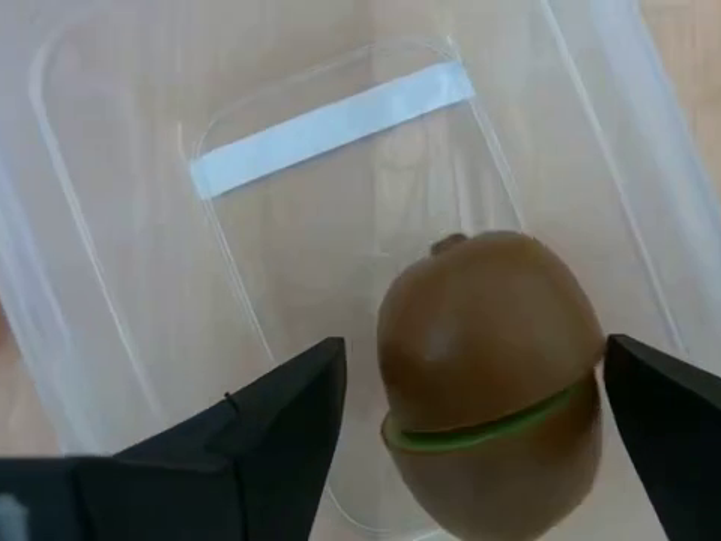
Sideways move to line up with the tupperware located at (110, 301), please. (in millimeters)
100 millimeters to the left

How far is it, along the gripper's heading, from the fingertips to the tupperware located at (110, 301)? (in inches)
approx. 1.2 inches

